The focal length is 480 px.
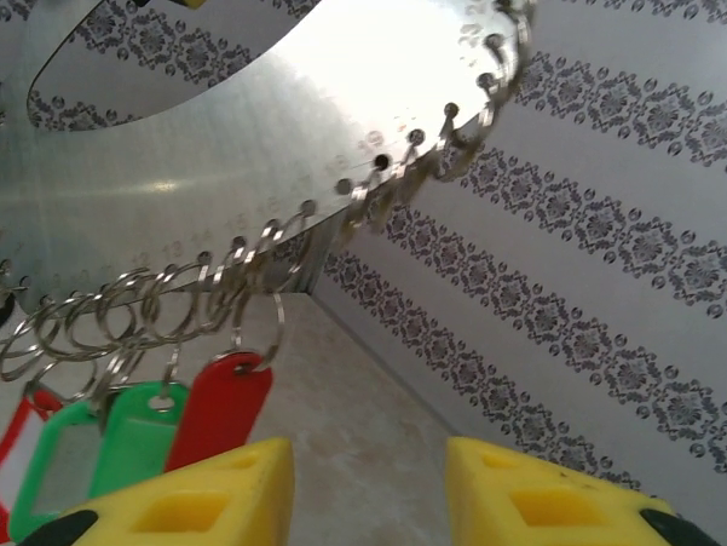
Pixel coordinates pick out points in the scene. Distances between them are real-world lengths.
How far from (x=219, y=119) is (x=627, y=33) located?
620 mm

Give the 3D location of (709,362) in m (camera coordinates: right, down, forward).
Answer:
(0.364, 0.094, 0.490)

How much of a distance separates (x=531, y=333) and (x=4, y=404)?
593mm

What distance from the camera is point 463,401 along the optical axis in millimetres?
699

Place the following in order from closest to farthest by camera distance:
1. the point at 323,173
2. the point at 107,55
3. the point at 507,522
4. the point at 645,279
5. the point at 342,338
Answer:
the point at 507,522 → the point at 323,173 → the point at 645,279 → the point at 107,55 → the point at 342,338

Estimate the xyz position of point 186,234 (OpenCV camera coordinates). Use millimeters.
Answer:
(-44, -10, 118)

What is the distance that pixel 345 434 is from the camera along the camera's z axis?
583 millimetres

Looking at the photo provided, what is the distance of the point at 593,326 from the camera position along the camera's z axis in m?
0.576

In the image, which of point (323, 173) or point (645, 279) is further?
point (645, 279)

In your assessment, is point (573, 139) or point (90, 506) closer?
point (90, 506)

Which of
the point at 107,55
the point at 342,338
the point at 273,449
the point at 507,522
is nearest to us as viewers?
the point at 507,522

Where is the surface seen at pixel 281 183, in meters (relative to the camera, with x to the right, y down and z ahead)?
(-0.020, -0.021, 0.114)

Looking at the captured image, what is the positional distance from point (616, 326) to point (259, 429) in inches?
17.07

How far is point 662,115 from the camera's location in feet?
1.760

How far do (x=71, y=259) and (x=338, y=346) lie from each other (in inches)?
26.07

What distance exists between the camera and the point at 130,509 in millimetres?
64

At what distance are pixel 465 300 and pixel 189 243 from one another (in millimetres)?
625

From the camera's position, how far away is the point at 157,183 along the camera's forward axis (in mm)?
124

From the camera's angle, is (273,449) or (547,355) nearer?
(273,449)

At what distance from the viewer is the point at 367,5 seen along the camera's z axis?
11.7 cm

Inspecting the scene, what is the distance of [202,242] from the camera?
11.6 centimetres

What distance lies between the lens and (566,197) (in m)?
0.610
